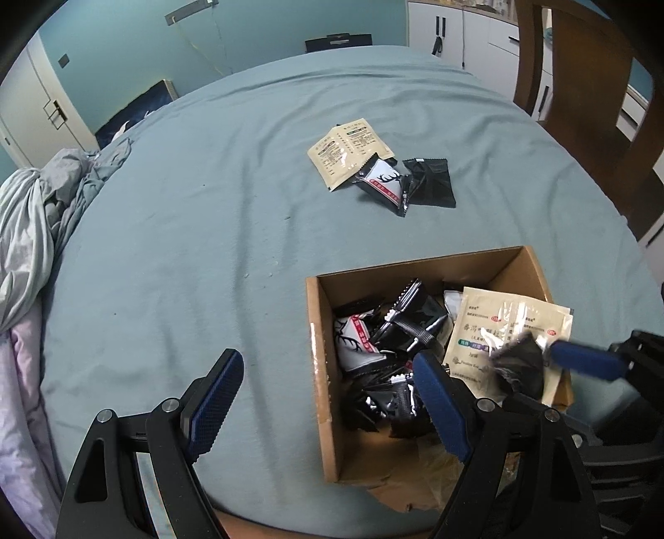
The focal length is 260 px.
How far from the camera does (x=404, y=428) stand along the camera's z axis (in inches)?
5.73

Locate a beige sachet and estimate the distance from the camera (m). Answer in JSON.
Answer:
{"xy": [498, 328], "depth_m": 0.149}

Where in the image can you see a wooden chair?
[581,83]

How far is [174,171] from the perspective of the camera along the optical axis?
37.0cm

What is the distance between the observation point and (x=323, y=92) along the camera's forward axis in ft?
1.401

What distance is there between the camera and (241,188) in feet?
1.029

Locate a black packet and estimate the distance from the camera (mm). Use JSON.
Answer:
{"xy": [432, 183], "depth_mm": 251}

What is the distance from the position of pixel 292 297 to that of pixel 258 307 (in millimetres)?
34

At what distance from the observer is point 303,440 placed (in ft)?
0.595

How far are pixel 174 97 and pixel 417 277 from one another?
182.4 centimetres

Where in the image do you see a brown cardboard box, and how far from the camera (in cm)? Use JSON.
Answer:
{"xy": [320, 353], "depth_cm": 14.4}

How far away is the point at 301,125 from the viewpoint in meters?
0.369

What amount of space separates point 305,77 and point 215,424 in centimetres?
69.1

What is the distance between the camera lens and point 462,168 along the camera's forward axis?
286mm

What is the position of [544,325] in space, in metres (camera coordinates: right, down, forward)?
(0.148, 0.029, 0.128)

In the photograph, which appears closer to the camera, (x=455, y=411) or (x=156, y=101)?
(x=455, y=411)

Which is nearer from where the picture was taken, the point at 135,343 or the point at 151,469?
the point at 151,469

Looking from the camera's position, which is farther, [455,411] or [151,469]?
[151,469]

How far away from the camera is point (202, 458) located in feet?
0.578

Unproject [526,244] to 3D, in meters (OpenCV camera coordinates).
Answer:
(0.228, -0.044, 0.229)

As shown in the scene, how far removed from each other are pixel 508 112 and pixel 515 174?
0.252 meters
